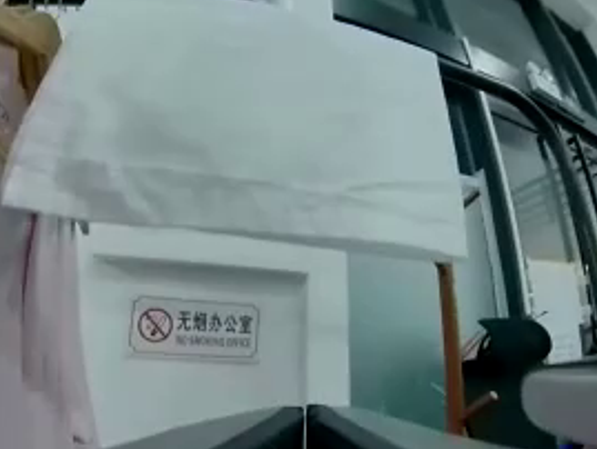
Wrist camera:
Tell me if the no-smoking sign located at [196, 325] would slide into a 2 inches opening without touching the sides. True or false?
False.
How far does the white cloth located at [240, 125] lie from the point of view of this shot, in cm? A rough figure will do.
The white cloth located at [240, 125] sits about 28 centimetres away.
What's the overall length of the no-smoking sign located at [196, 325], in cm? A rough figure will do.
It's about 25 centimetres long.
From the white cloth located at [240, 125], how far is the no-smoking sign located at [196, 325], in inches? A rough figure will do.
roughly 18 inches
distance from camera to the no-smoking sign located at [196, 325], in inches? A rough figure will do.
Around 25 inches.
